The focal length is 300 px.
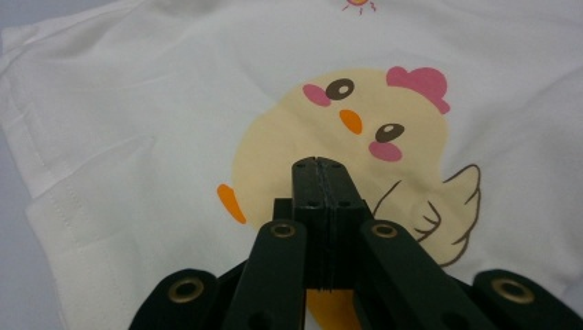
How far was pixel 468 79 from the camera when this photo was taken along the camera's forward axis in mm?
131

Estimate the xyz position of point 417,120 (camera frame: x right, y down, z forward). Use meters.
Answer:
(0.054, -0.019, 0.127)

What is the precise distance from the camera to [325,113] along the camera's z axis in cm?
13.2

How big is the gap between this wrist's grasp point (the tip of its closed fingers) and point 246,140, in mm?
36

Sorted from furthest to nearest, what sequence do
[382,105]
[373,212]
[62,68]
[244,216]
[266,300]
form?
[62,68] > [382,105] > [244,216] > [373,212] > [266,300]

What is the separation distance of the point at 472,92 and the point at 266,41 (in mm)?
105

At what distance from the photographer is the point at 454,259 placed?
9.1cm

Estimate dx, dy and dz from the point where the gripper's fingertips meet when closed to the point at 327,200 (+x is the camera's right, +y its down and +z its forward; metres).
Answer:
(0.001, 0.001, -0.033)

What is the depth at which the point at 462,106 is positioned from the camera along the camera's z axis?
0.417ft

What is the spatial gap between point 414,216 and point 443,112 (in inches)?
2.14

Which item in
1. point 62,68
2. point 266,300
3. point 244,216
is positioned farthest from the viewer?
point 62,68

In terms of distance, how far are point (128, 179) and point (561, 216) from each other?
0.158 meters

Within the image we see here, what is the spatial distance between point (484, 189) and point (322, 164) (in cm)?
5.9

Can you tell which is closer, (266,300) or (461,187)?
(266,300)

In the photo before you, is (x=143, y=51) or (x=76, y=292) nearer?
(x=76, y=292)

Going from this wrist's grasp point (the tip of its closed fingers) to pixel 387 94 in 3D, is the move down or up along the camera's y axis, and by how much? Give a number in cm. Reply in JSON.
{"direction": "up", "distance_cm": 4.1}

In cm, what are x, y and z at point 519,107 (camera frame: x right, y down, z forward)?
(9.2, -2.3, 11.9)

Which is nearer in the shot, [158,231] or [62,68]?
[158,231]

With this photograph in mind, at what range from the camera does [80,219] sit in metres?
0.111

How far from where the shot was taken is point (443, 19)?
14.8 cm

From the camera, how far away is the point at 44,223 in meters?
0.110

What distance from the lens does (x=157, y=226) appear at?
10.8 cm

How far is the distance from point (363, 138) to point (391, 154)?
0.044 ft

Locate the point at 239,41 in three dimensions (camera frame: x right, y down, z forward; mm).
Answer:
(-28, -68, 164)

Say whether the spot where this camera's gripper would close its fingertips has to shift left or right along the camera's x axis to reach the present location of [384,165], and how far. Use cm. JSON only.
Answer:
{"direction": "right", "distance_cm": 2.7}

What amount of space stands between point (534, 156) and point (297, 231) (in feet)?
0.316

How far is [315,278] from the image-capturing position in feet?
0.254
